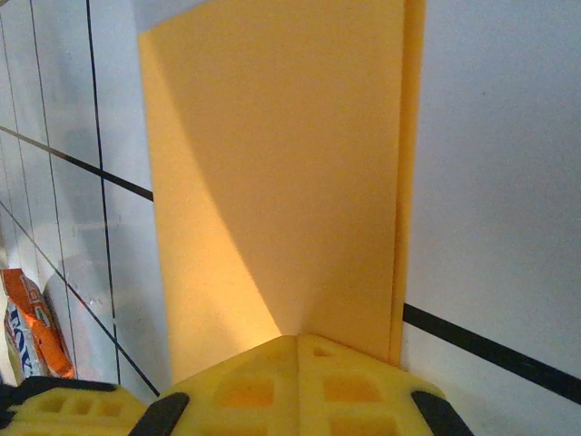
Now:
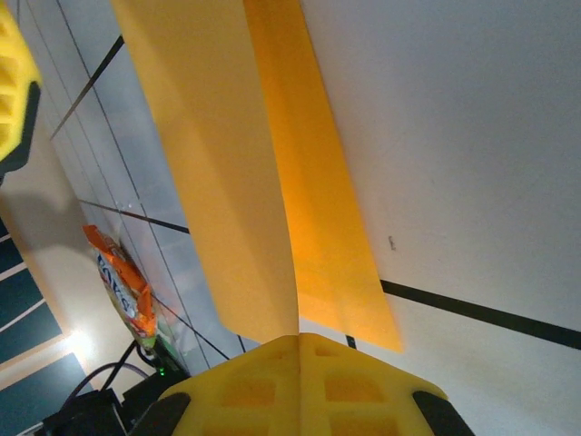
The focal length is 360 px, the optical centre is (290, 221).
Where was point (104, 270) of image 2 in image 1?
[17, 331]
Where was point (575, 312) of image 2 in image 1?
out of view
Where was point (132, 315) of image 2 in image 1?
hidden
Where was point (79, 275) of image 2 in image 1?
out of view
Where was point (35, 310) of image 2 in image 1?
out of view
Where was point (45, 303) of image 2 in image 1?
out of view
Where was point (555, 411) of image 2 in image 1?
out of view
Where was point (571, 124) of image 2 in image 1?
out of view
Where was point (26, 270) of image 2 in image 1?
out of view
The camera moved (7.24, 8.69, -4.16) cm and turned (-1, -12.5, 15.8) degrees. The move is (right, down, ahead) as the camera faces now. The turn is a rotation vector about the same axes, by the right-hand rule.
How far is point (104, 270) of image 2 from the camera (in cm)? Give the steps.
Same point in image 1: (17, 331)
Lens distortion: small
Corrected for the turn = (17, 331) rotated by (1, 12.5, -15.8) degrees = (158, 364)
Shift in y = 364 − 270 = 94 px
Pixels from centre = 364 − 221 = 143 px
Depth = (focal length × move down − pixels from centre × move ahead) / shift = (360 × 8.69 − 143 × (-4.16)) / 94 = (3128.4 − (-594.88)) / 94 = 3723.28 / 94 = 39.6 cm
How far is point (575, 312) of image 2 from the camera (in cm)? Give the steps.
Same point in image 1: out of view, so can't triangulate
Estimated depth ≈ 6.0 cm
